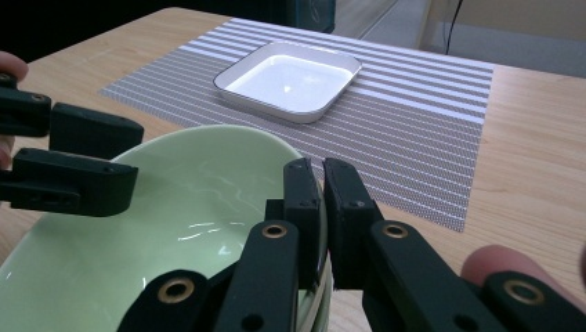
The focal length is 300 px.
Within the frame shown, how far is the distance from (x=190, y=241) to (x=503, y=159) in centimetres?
28.3

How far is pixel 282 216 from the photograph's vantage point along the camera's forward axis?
3.16 inches

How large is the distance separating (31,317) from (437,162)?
0.29m

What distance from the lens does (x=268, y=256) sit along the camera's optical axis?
60 mm

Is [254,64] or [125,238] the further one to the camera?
[254,64]

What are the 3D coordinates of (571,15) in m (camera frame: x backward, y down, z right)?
(-1.165, -0.581, 1.083)

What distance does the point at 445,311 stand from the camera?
48mm

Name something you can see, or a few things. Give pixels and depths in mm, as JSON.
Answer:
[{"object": "white square dish", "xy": [290, 79], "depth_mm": 393}, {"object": "wooden table", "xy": [539, 151], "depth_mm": 285}, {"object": "striped grey placemat", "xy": [415, 125], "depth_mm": 320}, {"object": "top green bowl", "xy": [159, 234], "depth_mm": 156}]

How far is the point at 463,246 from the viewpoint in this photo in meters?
0.22

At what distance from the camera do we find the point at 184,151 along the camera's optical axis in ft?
0.46

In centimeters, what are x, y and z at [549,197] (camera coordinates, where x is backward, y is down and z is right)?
(-24.7, 2.6, 21.3)

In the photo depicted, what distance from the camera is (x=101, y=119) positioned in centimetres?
13.8

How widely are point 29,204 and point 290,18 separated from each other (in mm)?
1621

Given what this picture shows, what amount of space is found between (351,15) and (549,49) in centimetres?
135.2

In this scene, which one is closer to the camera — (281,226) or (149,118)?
(281,226)

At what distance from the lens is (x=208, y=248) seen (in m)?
0.16

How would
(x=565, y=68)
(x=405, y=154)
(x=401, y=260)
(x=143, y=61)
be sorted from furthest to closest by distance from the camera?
(x=565, y=68) > (x=143, y=61) > (x=405, y=154) > (x=401, y=260)

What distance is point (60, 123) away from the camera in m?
0.14
